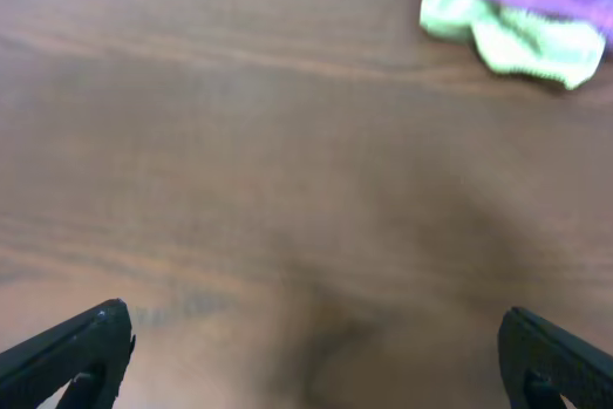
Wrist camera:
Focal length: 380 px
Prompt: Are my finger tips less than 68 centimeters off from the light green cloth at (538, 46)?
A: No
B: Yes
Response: B

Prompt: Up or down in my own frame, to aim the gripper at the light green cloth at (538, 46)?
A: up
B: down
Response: A

